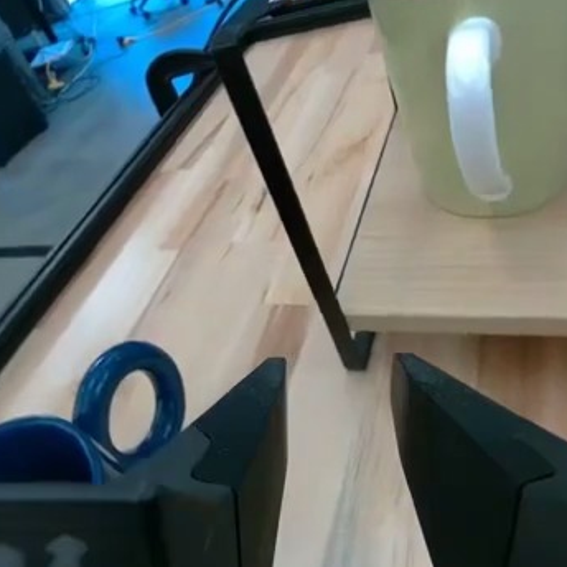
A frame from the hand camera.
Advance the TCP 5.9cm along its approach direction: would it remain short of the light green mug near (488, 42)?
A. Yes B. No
A
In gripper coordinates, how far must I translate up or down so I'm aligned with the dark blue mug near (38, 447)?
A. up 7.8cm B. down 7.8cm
B
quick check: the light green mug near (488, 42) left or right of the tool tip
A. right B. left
A
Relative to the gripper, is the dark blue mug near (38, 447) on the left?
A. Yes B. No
A
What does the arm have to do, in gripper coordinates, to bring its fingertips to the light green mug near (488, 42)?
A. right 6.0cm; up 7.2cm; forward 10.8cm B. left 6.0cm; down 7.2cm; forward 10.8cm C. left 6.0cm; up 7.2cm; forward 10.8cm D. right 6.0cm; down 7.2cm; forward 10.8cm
A
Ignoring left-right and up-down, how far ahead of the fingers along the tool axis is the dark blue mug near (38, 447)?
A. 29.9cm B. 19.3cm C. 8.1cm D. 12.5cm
C
